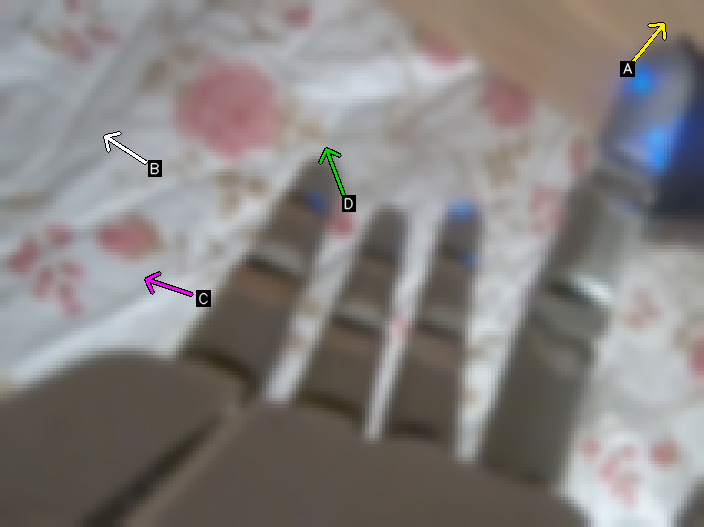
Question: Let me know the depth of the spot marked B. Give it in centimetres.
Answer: 53.4 cm

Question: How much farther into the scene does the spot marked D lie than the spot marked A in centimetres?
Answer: 17.8 cm

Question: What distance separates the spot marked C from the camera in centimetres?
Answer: 54.2 cm

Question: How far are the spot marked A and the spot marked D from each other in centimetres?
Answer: 30.7 cm

